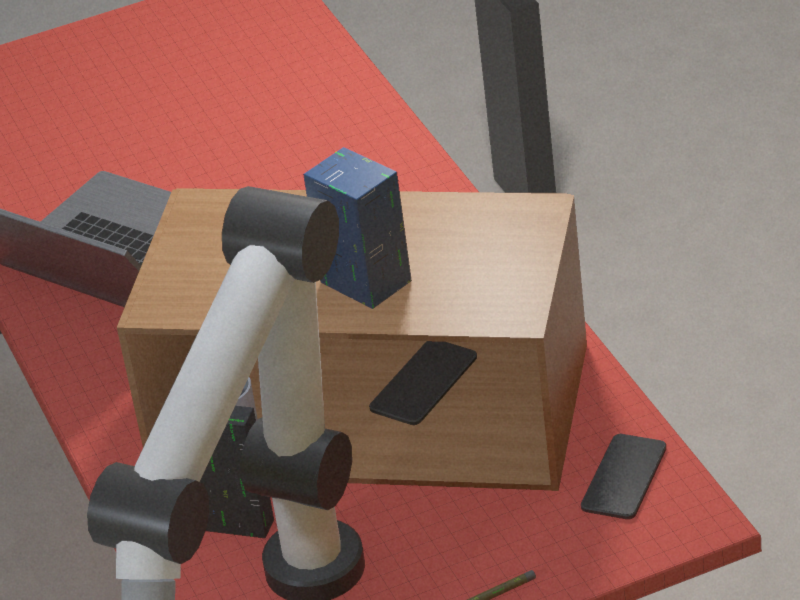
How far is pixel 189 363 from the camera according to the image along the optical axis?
3014mm

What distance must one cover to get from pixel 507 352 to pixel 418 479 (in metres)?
0.261

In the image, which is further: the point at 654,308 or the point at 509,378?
the point at 654,308

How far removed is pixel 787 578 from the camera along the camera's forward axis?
13.755 ft

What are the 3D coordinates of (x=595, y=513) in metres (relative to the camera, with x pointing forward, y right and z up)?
(3.340, 0.235, -0.256)

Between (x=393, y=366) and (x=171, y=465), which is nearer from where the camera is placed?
(x=171, y=465)

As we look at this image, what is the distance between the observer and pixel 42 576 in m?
4.379

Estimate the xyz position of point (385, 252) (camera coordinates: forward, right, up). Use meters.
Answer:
(3.294, -0.017, 0.056)

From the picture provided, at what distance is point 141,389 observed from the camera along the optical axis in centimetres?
341.8

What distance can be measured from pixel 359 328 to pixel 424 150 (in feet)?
2.454

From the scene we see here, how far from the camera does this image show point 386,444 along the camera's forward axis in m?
3.473

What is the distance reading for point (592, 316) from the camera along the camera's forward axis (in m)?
4.748

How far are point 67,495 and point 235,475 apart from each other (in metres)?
1.262

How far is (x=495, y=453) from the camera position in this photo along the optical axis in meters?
3.436

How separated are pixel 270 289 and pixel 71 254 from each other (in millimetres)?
690

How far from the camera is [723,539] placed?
10.770ft

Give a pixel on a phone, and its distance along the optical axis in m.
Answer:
[423, 382], 3.548 m

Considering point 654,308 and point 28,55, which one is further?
point 654,308
